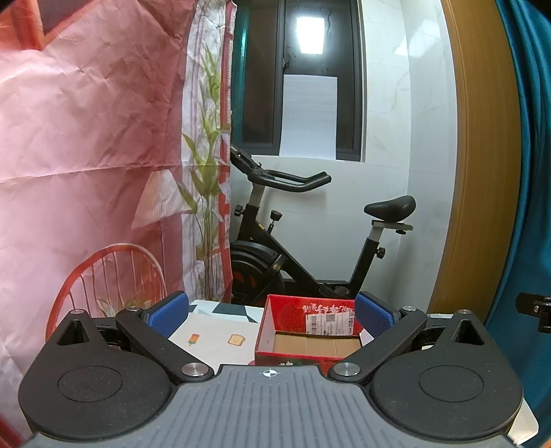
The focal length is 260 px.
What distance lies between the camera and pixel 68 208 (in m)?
0.301

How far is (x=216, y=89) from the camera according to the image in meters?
0.811

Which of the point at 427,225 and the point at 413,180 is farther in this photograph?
the point at 413,180

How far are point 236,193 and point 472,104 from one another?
124.0 centimetres

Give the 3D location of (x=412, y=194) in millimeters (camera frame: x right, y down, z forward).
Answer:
(759, -204, 1223)

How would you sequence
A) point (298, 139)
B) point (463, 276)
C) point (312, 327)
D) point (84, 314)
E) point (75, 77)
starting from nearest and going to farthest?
point (84, 314), point (75, 77), point (312, 327), point (463, 276), point (298, 139)

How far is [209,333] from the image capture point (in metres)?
0.672

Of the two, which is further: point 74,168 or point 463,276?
point 463,276

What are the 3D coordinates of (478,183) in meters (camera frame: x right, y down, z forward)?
(0.733, -0.173, 0.678)

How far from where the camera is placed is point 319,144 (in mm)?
1452

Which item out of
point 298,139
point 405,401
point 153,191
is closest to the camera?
point 405,401

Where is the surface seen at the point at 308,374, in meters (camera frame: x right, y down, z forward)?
(0.010, 0.036, 0.058)

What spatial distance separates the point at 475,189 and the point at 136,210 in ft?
3.365

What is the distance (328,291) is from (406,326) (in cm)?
97.2

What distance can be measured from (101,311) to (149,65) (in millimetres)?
511

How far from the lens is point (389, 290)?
1459mm

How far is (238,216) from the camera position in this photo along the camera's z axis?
1256 mm

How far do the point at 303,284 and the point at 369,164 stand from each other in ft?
2.399

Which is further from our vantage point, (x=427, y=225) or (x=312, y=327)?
(x=427, y=225)

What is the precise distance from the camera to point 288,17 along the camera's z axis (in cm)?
127.4

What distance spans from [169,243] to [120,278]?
8.28 inches

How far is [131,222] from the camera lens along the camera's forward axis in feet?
1.562

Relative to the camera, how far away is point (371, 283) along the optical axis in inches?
57.98
